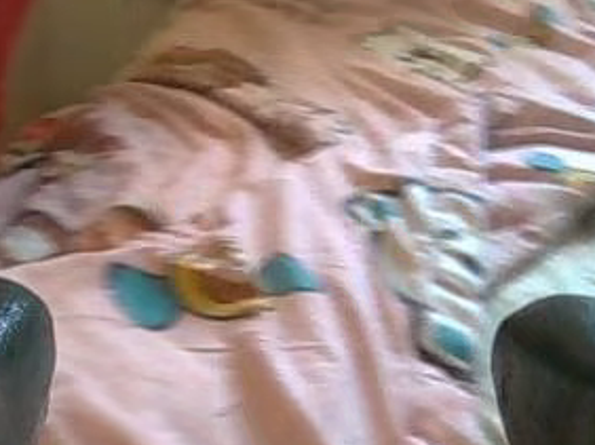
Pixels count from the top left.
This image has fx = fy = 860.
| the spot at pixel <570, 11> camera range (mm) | 1288 |
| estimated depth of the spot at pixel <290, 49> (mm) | 1081 |
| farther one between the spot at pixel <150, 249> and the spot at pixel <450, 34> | spot at pixel <450, 34> |
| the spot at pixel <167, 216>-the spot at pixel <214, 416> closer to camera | spot at pixel <214, 416> |
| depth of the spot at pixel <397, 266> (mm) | 608 |
